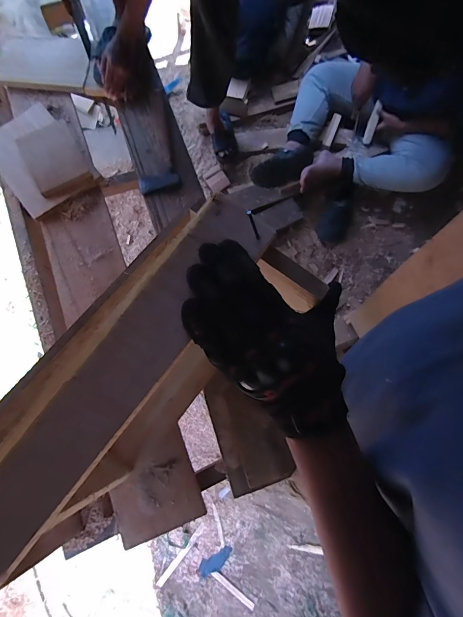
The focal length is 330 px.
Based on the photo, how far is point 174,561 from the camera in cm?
145.4

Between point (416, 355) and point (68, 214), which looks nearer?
point (416, 355)

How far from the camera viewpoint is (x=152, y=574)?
1528 millimetres

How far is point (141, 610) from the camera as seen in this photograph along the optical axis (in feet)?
4.753

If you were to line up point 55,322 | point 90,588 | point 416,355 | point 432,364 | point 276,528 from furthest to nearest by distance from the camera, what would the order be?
1. point 90,588
2. point 276,528
3. point 55,322
4. point 416,355
5. point 432,364

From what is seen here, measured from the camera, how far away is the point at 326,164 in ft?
5.030

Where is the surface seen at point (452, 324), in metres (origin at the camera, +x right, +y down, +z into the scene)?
(0.206, 0.015, 0.311)

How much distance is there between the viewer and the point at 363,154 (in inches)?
61.47

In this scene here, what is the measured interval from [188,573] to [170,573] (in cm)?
9.1

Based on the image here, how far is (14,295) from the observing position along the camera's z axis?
2248 millimetres

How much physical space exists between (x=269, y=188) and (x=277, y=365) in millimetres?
1418

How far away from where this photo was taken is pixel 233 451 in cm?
68.9

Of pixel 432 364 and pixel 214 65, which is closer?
pixel 432 364

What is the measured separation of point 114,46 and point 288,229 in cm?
93.9

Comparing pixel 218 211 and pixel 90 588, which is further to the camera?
pixel 90 588

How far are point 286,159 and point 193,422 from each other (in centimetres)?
121.6

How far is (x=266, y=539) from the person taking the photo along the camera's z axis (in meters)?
1.353

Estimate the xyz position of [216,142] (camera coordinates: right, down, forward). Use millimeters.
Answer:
(-74, -794, 1597)

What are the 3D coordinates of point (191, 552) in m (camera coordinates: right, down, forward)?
(-0.172, 1.049, 1.435)

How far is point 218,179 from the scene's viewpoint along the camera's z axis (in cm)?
165.0

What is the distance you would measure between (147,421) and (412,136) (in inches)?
62.19

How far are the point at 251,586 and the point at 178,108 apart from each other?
2289 mm

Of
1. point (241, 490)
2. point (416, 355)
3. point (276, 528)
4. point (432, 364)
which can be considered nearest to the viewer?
point (432, 364)
